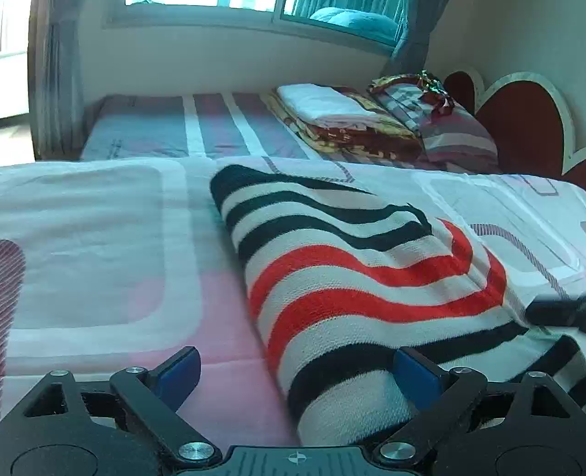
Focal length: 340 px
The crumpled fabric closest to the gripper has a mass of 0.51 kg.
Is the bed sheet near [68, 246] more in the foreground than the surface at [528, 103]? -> yes
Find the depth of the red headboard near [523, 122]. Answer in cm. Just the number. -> 148
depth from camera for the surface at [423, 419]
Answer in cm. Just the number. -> 7
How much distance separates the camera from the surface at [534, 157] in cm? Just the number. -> 145
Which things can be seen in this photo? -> A striped cloth, a bed with a pale sheet, folded bedding and pillows, a headboard, a window with curtains, and black gripper fingers.
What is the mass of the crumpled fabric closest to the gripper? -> Its mass is 0.51 kg.
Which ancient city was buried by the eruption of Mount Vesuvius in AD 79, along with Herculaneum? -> Pompeii
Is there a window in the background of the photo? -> Yes, there is a window at the back of the room.
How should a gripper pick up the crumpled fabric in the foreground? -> Pinch a raised fold and lift gently.
